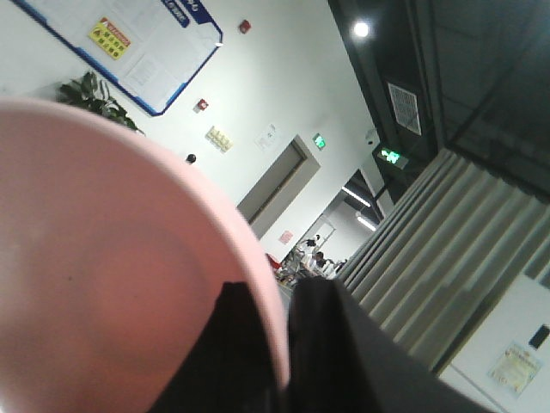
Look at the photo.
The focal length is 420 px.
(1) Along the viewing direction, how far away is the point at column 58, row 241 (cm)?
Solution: 14.7 centimeters
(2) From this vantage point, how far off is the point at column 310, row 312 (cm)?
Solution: 9.9 centimeters
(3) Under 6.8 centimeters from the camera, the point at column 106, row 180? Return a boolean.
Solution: false
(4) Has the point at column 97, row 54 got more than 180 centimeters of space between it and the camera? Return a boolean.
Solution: true
